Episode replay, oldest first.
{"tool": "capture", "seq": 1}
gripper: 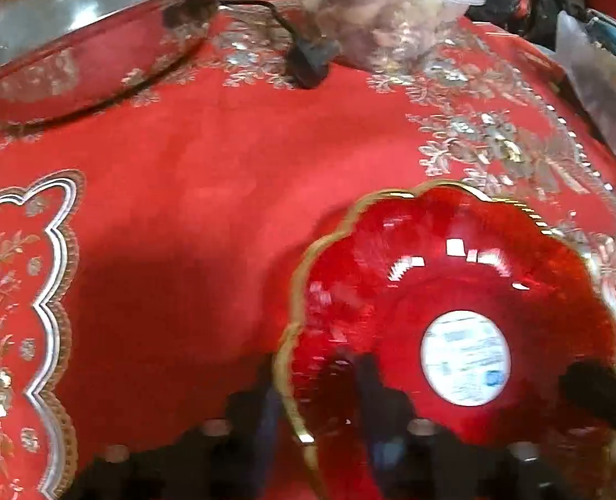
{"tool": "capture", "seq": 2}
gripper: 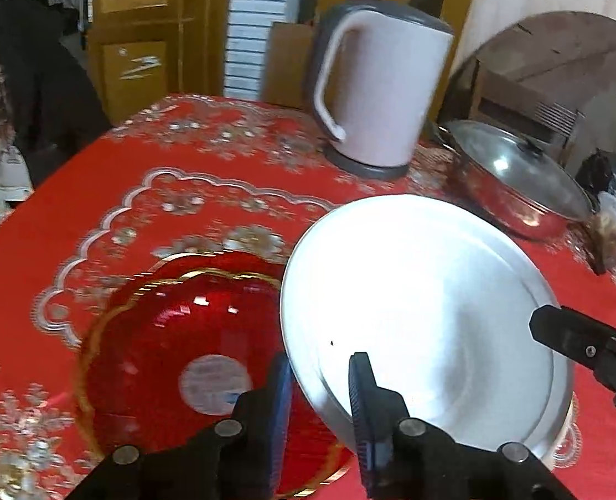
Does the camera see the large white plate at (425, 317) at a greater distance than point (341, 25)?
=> No.
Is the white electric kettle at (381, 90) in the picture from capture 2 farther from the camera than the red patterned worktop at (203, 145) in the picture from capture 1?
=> Yes.
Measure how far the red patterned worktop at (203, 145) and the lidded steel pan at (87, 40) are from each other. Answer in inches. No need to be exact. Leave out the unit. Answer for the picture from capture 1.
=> 4
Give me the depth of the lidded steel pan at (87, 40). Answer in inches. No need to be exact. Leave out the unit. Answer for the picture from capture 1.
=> 5
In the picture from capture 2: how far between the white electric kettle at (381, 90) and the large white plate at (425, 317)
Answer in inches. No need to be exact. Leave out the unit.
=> 12
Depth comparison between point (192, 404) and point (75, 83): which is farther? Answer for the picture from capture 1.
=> point (75, 83)
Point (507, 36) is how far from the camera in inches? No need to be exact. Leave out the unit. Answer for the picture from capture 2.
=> 29
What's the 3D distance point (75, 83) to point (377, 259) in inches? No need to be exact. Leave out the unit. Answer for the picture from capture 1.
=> 8
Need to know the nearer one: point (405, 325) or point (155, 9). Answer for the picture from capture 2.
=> point (405, 325)
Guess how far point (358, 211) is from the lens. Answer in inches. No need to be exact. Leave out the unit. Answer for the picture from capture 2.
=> 7
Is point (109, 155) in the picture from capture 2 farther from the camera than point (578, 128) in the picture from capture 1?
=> Yes.
